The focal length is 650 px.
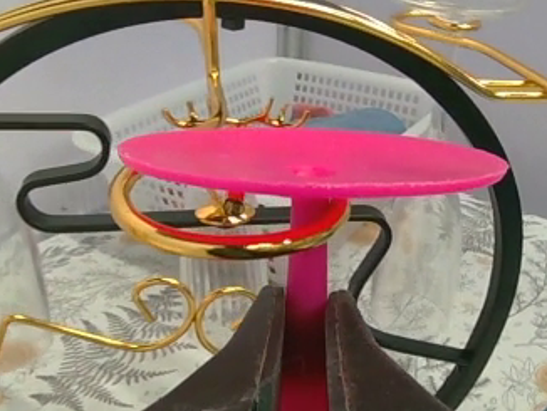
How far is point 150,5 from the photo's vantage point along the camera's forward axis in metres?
0.22

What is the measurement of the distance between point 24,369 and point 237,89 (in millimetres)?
424

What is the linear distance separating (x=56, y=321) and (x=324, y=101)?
0.42m

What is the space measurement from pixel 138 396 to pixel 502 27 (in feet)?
1.77

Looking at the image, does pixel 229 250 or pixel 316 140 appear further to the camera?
pixel 316 140

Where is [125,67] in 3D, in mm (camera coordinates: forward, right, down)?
(694, -154, -143)

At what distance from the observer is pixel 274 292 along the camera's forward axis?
0.455ft

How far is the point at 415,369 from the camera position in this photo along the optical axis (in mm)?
465

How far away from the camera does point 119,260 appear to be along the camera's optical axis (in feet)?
1.98

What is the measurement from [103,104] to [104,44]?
0.200 feet

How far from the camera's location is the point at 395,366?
97mm

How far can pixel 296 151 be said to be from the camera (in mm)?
129

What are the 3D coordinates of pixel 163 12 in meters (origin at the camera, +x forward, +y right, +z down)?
(0.226, -0.037, -0.065)

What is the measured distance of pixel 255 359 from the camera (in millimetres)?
100

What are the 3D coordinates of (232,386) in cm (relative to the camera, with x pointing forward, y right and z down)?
(8.9, -0.6, 2.5)

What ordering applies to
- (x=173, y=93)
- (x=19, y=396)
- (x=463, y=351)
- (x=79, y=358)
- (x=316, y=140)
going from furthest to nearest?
(x=173, y=93), (x=79, y=358), (x=19, y=396), (x=463, y=351), (x=316, y=140)

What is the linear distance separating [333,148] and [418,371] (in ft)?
1.21

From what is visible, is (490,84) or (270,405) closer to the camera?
(270,405)

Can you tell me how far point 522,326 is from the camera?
0.52 meters

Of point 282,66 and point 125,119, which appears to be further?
point 282,66

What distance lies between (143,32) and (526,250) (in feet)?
1.48

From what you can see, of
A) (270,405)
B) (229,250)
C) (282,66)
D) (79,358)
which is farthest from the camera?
(282,66)

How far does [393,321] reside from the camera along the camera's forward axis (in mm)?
523
